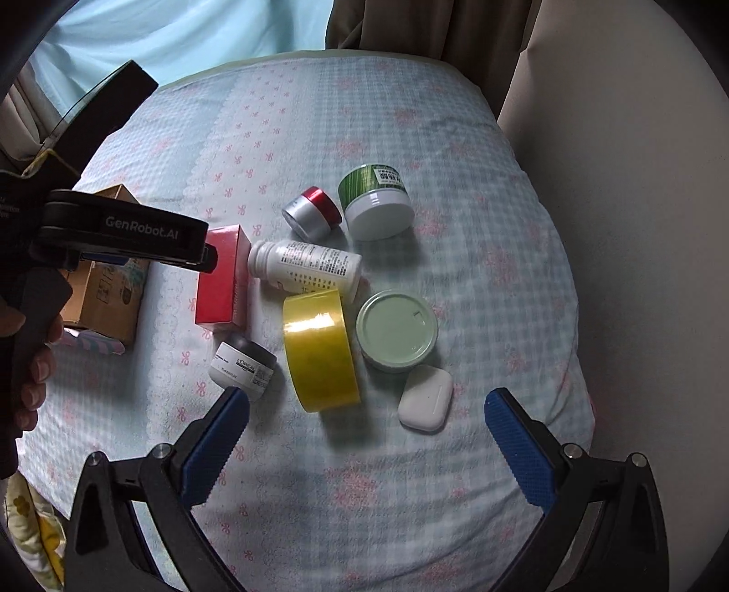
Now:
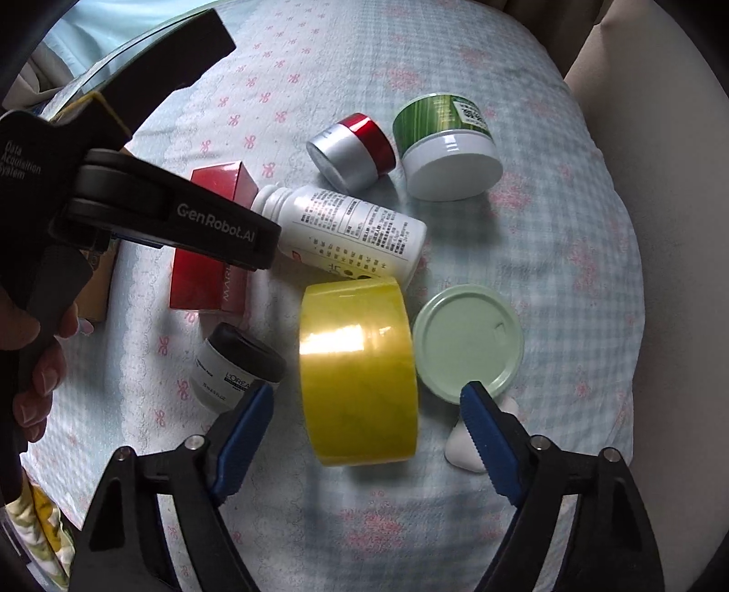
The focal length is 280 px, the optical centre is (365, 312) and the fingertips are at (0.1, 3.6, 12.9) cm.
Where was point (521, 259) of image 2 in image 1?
[441, 271]
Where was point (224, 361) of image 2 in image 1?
[236, 352]
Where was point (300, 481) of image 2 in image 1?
[292, 449]
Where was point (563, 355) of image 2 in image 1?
[489, 337]
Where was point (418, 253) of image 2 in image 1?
[356, 274]
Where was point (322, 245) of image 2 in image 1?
[295, 275]
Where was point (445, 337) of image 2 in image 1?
[378, 325]
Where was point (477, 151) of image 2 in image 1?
[392, 202]
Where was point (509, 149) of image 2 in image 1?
[430, 191]
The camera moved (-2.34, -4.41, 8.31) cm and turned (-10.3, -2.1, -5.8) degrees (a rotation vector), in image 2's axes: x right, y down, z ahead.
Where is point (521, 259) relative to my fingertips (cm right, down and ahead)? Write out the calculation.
Match in image 1: (441, 271)
Lens distortion: too large to triangulate
Depth ≈ 19.0 cm
Right of the camera ≈ 12.2 cm
Down from the camera ≈ -4.1 cm
From the fingertips = (right, down, depth) − fingertips = (12.2, -4.1, 19.0) − (0.1, 3.6, 12.9) = (12.1, -7.7, 6.1) cm
If I closed now, would that point be between the fingertips? no
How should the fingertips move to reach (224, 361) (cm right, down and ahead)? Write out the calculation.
Match in image 1: (236, 352)
Lens distortion: large, but it has little effect on this depth
Without the rotation = (236, 352) rotated by (10.3, 2.1, 5.8) degrees = (248, 289)
Disparity in y = 289 − 361 = -72 px
Pixels from centre = 289 − 312 = -23 px
Depth = (focal length × move down − pixels from centre × move ahead) ÷ disparity = (280 × (-4.41) − (-23) × 8.31) ÷ (-72) = (-1234.8 − (-191.13)) ÷ (-72) = -1043.67 ÷ (-72) = 14.5 cm
Right of the camera ≈ -8.1 cm
Down from the camera ≈ 2.8 cm
From the fingertips = (right, down, depth) − fingertips = (-8.1, 2.8, 14.5) − (0.1, 3.6, 12.9) = (-8.2, -0.8, 1.6) cm
If I closed now, would that point be between the fingertips? no
